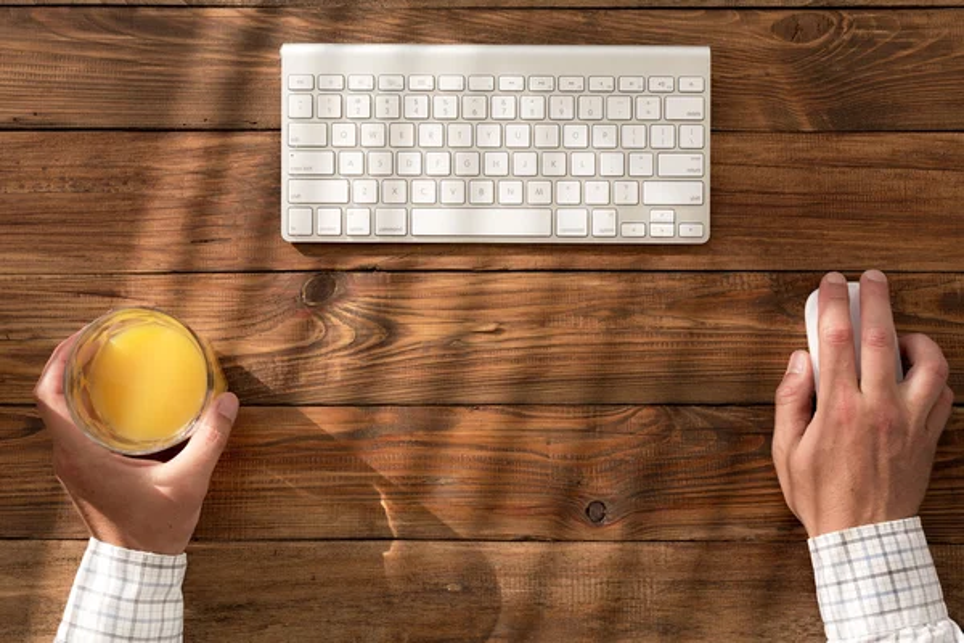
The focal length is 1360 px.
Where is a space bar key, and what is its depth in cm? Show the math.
Position in the image: (481, 222)
Endpoints: (412, 221), (551, 222)
Apparent span = sqrt((551 - 412)^2 + (222 - 221)^2) = 139 px
Physical span ≈ 9.0 cm
Depth = focal length * physical span / apparent span = 1360 * 9.0 / 139 = 88.1 cm
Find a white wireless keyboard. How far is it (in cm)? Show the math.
Position in the image: (494, 145)
Endpoints: (281, 142), (709, 145)
Apparent span = sqrt((709 - 281)^2 + (145 - 142)^2) = 428 px
Physical span ≈ 27.5 cm
Depth = focal length * physical span / apparent span = 1360 * 27.5 / 428 = 87.4 cm
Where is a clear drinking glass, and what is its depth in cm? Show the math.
Position in the image: (87, 384)
Endpoints: (66, 401), (212, 351)
Apparent span = sqrt((212 - 66)^2 + (401 - 351)^2) = 154 px
Physical span ≈ 9.3 cm
Depth = focal length * physical span / apparent span = 1360 * 9.3 / 154 = 82.1 cm
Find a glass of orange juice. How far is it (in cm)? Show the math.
Position in the image: (140, 381)
Endpoints: (65, 386), (222, 373)
Apparent span = sqrt((222 - 65)^2 + (386 - 373)^2) = 158 px
Physical span ≈ 9.5 cm
Depth = focal length * physical span / apparent span = 1360 * 9.5 / 158 = 81.8 cm
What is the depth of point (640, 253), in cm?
88.7
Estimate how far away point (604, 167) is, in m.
0.878
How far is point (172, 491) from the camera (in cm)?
85.2
